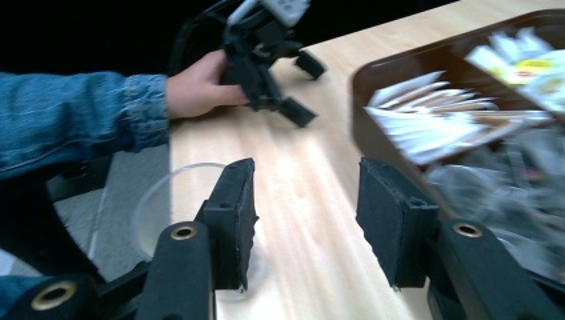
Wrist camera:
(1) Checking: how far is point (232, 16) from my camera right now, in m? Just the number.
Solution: 0.285
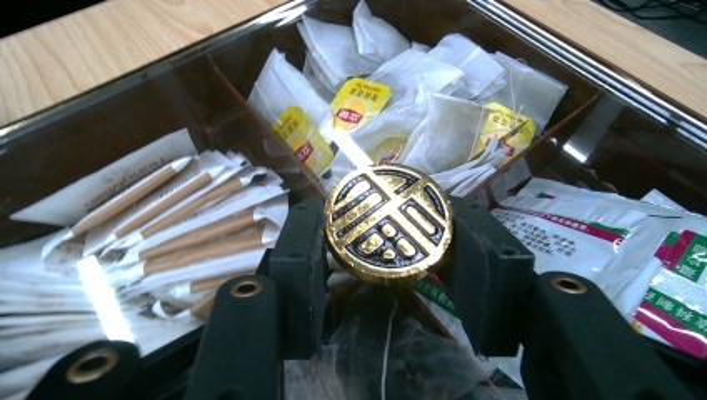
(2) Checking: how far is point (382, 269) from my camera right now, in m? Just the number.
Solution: 0.086
